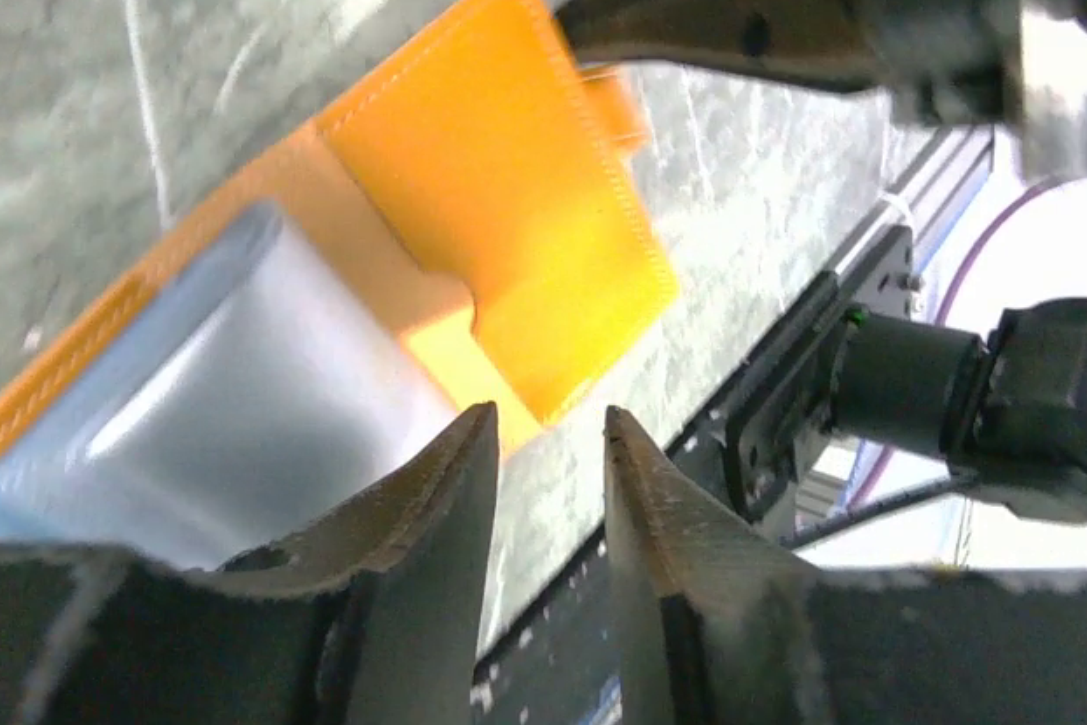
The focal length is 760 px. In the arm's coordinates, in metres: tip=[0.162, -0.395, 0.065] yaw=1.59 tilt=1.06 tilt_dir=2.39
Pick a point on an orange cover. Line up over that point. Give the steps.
Orange cover: at (486, 240)
Spot straight below the gripper: (423, 384)
Offset right in the image ≈ 0.017 m
Offset up in the image ≈ 0.033 m
Image right, in the arm's axes = (cos(yaw), sin(yaw)) = (cos(1.59), sin(1.59)) = (-0.019, 1.000)
Image up, in the arm's axes = (-sin(yaw), cos(yaw)) = (-1.000, -0.019)
Move = offset right × image right + offset up × image up = 0.017 × (-0.019, 1.000) + 0.033 × (-1.000, -0.019) = (-0.033, 0.016) m
New position = tip + move = (0.162, -0.395) + (-0.033, 0.016) = (0.129, -0.379) m
Length of the move = √((-0.033)² + 0.016²) = 0.037 m
Lined up before moving (within 0.02 m)? 0.037 ≥ 0.02, so no
